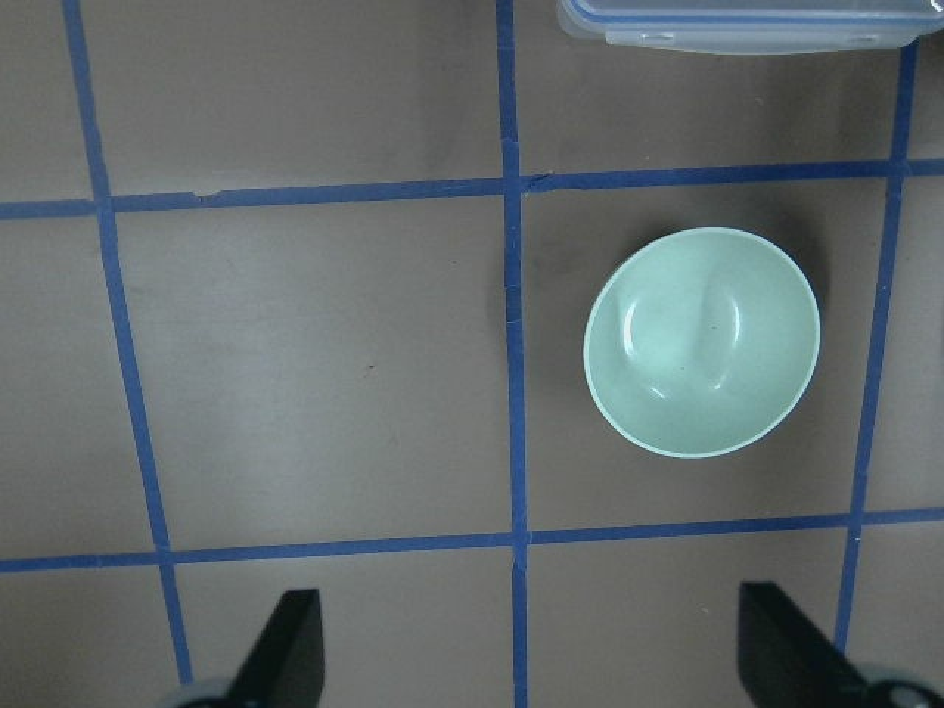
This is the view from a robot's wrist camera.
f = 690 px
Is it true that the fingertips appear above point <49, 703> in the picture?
yes

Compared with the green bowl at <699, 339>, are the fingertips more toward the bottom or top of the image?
bottom

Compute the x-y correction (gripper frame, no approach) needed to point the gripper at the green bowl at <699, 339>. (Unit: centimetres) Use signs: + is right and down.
[13.1, -3.6]

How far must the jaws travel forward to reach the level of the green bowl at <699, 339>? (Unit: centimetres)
28.5

